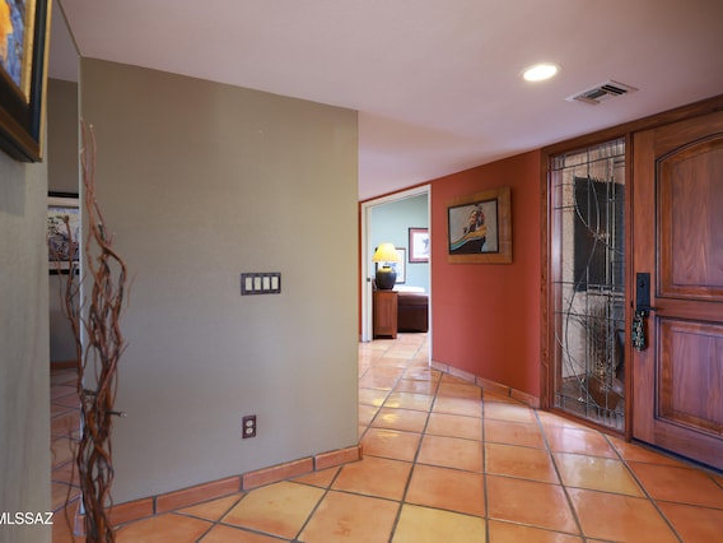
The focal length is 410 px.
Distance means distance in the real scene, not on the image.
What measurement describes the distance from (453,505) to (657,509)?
101 cm

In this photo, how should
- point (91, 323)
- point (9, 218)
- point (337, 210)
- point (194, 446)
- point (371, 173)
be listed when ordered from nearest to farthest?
point (9, 218) → point (91, 323) → point (194, 446) → point (337, 210) → point (371, 173)

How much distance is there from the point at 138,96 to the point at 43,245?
1.18 metres

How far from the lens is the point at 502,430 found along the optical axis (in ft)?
9.93

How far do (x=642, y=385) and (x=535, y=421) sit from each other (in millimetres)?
785

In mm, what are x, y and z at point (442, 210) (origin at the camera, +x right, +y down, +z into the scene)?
(897, -674, 4568)

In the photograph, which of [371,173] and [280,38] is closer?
[280,38]

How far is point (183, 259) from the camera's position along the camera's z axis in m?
2.04

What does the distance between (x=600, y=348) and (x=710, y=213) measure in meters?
1.17

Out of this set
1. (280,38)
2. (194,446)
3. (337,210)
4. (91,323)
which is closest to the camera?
(91,323)

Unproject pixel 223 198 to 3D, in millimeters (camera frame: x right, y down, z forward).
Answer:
(-731, -387, 2136)

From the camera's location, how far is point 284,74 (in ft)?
6.70

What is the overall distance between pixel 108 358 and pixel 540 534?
1.93 m

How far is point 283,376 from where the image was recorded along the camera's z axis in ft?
7.59

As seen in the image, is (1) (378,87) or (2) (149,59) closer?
(2) (149,59)

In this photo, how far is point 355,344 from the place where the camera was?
253 cm

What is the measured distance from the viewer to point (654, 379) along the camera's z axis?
2.71 m

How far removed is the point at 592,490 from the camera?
88.0 inches

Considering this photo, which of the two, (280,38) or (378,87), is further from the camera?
(378,87)

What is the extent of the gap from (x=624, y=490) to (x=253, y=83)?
9.68 ft

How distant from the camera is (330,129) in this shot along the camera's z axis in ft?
8.00

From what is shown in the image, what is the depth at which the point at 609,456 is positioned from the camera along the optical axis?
104 inches

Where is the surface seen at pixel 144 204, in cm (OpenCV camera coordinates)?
(-105, -32, 194)
